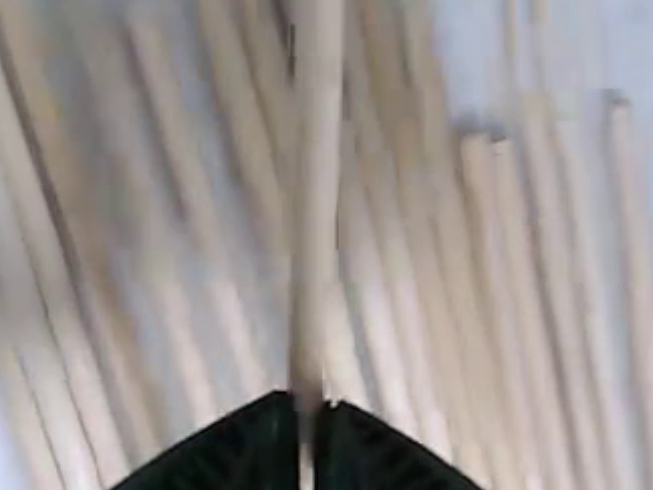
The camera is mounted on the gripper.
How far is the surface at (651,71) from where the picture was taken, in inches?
6.6 inches.

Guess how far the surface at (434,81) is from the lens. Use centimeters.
15.8 centimeters.

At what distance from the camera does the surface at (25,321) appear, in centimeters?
14.7 centimeters.

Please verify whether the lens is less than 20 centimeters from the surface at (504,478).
Yes.

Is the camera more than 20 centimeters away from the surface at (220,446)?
No.

